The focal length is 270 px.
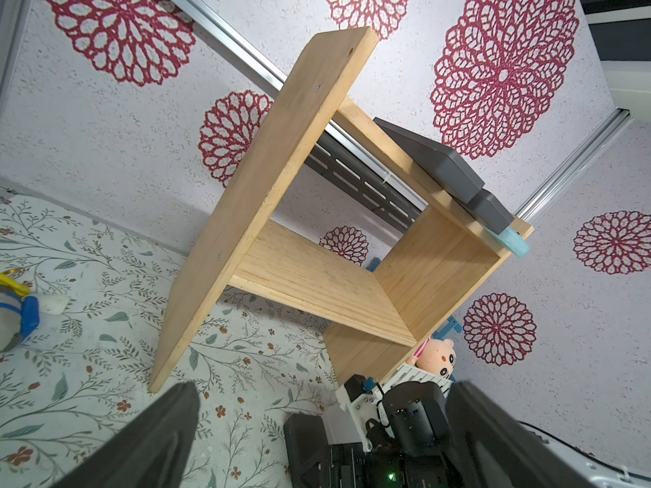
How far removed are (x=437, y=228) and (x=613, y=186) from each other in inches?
24.16

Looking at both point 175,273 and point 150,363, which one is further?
point 175,273

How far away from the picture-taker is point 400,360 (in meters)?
0.54

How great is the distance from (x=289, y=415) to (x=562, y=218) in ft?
3.01

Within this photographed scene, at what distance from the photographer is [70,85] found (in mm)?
479

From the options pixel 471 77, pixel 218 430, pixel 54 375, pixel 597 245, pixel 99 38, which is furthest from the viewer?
pixel 597 245

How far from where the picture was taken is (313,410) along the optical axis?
1.721 ft

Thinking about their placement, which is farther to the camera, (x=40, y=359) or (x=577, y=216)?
(x=577, y=216)

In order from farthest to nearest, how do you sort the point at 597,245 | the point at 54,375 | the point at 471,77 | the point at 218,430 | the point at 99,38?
the point at 597,245 → the point at 471,77 → the point at 99,38 → the point at 218,430 → the point at 54,375

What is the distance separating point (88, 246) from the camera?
48.9 cm

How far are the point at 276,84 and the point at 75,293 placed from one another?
471 millimetres

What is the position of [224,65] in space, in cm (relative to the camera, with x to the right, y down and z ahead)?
(-19.2, -31.9, 52.1)

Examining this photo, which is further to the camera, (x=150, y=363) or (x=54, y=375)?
(x=150, y=363)

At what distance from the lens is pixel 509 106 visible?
0.68 metres

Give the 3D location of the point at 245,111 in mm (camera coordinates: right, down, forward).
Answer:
(-166, -258, 569)

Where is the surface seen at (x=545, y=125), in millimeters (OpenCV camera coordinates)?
(603, -303, 732)

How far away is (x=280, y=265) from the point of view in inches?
16.76

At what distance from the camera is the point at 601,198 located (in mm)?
756

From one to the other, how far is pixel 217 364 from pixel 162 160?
400 millimetres

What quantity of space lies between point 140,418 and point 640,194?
1.09 meters

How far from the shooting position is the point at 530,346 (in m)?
0.77

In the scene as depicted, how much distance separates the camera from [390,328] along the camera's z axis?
49.3cm

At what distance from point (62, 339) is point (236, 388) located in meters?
0.24
